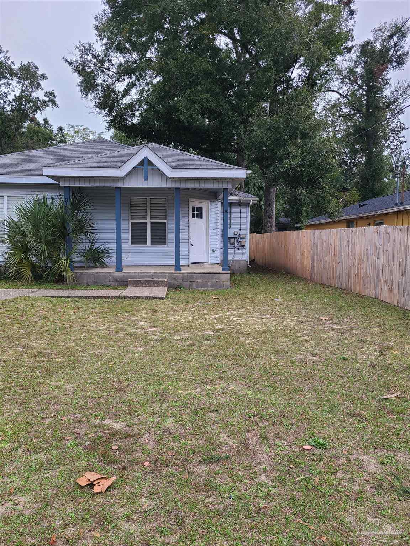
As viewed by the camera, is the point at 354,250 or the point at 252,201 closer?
the point at 354,250

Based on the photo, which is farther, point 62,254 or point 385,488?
point 62,254

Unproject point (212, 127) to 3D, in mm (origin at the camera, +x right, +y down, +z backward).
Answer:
(372, -7065, -17391)

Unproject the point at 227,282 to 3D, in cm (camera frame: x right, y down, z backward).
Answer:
(66, 28, -1027)

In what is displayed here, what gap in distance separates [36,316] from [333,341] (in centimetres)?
484

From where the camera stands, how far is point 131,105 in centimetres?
1867

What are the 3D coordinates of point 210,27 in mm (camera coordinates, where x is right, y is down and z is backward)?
(266, -11111, -16203)

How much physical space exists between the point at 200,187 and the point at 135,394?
25.7 ft

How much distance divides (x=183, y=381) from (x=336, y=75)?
3159 cm

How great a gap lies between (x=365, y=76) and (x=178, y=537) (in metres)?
33.2

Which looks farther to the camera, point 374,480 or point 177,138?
point 177,138

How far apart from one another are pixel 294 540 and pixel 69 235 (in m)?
9.32

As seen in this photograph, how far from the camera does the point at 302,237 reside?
13.1m

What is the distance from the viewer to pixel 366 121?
2817cm

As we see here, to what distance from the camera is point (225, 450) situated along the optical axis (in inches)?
94.3

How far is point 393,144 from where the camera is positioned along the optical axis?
97.7 feet

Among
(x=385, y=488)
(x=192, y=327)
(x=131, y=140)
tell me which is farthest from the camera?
(x=131, y=140)

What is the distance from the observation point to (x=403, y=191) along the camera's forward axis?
1784 cm

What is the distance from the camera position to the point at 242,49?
17.8m

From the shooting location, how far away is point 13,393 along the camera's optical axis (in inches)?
126

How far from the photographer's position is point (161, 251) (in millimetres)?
11789

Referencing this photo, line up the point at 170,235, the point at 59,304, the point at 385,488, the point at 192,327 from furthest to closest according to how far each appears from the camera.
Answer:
the point at 170,235 → the point at 59,304 → the point at 192,327 → the point at 385,488

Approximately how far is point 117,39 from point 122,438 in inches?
800
